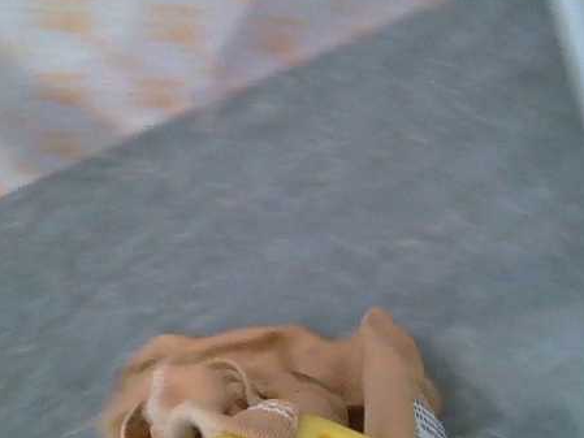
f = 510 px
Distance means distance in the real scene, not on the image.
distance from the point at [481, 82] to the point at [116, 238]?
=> 38.9 cm
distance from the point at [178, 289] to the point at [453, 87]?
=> 30.6 cm
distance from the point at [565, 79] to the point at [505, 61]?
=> 5.0 cm
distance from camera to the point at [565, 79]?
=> 39.4 cm
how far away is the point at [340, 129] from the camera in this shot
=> 46.9 cm
